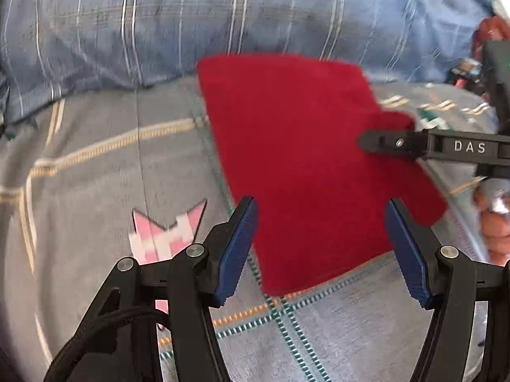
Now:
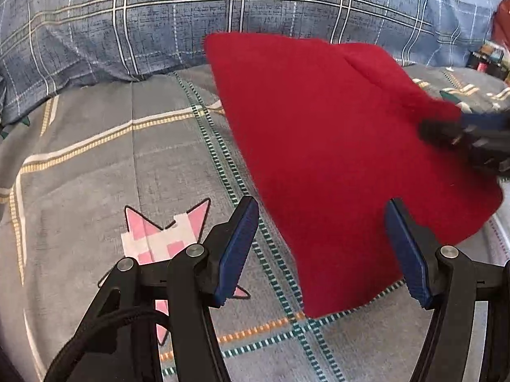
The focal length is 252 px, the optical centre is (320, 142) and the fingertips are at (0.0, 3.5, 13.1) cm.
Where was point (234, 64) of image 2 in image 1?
[223, 85]
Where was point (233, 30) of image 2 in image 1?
[233, 48]
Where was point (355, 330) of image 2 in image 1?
[324, 315]
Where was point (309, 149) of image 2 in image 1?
[294, 163]
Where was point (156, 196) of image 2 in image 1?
[160, 199]
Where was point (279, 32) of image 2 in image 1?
[274, 49]
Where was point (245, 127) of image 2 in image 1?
[232, 142]
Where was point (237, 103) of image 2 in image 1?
[225, 121]
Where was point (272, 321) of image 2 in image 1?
[254, 307]
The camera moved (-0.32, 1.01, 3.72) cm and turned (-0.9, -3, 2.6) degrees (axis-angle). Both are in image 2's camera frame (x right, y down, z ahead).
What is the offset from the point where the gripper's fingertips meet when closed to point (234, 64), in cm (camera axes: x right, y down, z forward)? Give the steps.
In image 1: (223, 85)
Lens distortion: too large to triangulate
Estimated depth ≈ 20.4 cm
Right of the camera ≈ -7.5 cm
Down from the camera ≈ -6.8 cm
Offset = (right, down, depth) - fingertips = (-7.5, -6.8, 20.4) - (0.0, 3.5, 13.1) = (-7.5, -10.3, 7.3) cm
Would the fingertips close on that exact spot? no
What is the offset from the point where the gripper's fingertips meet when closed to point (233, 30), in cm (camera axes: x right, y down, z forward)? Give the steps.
In image 1: (233, 48)
Lens distortion: too large to triangulate
Estimated depth ≈ 29.1 cm
Right of the camera ≈ -11.2 cm
Down from the camera ≈ -14.5 cm
Offset = (right, down, depth) - fingertips = (-11.2, -14.5, 29.1) - (0.0, 3.5, 13.1) = (-11.2, -18.0, 16.0) cm
Would the fingertips close on that exact spot? no
